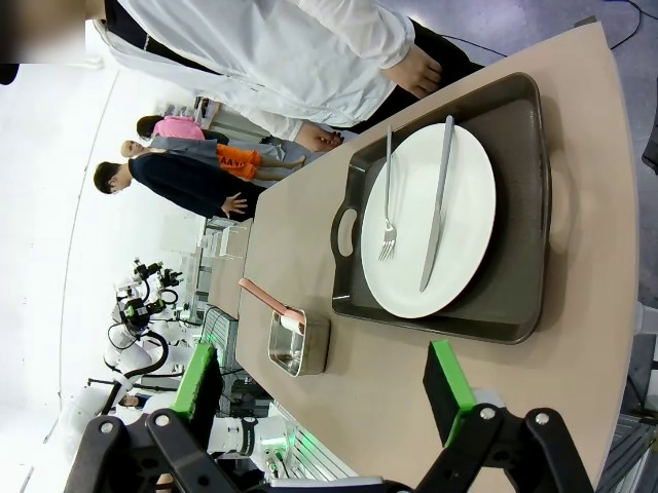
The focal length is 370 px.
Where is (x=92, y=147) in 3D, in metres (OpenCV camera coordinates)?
(-3.003, -1.331, 3.912)

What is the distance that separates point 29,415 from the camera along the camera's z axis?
331.6cm

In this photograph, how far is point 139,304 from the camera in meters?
0.993

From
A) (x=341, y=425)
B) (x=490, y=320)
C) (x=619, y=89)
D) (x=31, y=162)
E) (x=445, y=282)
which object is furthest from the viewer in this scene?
(x=31, y=162)

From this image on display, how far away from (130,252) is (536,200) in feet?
15.193

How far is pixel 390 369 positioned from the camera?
1.665ft

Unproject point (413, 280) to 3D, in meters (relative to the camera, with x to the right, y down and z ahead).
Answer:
(0.108, 0.036, 0.478)

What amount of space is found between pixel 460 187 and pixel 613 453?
1070 millimetres

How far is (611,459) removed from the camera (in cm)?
78.8

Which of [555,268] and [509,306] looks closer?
[555,268]

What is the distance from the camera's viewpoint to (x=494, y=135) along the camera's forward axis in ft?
1.317

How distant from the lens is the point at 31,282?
11.545 feet

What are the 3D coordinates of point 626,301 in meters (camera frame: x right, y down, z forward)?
(0.246, 0.040, 0.240)

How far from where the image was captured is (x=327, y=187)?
79.8cm

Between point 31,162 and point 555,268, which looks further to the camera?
point 31,162

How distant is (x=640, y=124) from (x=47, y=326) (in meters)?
5.405

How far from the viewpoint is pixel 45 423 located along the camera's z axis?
133.01 inches

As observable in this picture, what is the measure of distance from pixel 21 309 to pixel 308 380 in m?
4.666

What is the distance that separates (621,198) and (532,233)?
0.102 metres

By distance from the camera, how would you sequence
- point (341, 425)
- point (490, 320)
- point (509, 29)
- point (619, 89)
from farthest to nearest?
1. point (509, 29)
2. point (341, 425)
3. point (490, 320)
4. point (619, 89)

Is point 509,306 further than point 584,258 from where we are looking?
Yes

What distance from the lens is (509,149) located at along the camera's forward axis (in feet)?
1.237

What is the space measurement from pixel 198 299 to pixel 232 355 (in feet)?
7.384
